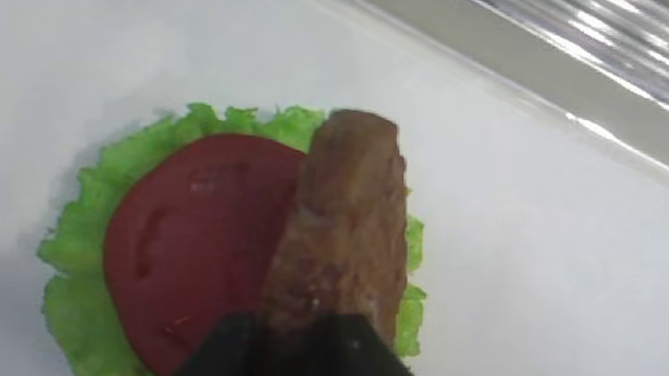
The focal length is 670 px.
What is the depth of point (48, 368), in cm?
22.8
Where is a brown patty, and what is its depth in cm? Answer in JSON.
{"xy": [339, 259], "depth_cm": 11.9}
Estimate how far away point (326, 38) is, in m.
0.230
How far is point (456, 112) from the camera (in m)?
0.235
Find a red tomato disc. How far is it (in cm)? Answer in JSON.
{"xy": [193, 234], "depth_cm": 20.3}
